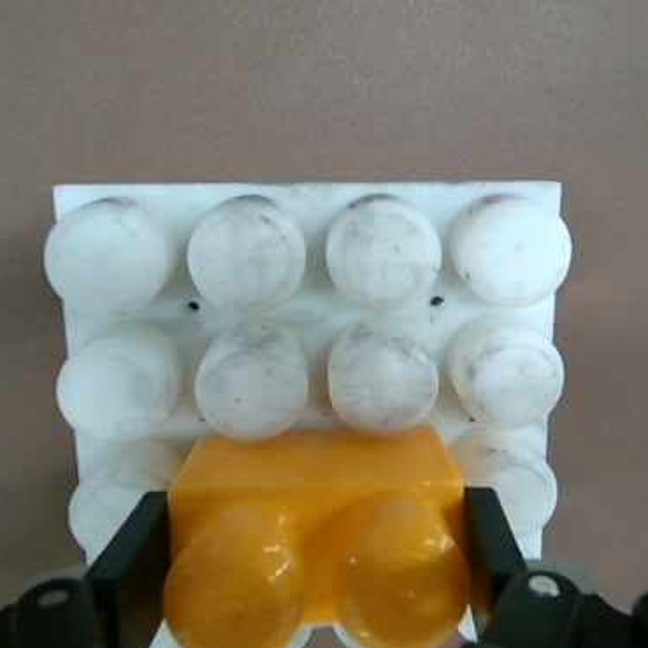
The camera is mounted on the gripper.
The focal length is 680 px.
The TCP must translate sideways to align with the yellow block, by 0.004 m right.
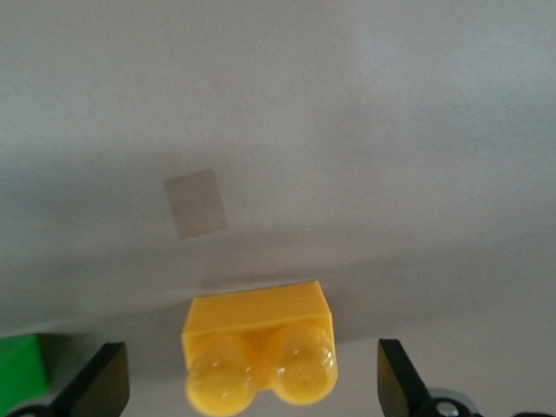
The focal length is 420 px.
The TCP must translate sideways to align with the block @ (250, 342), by 0.002 m left.
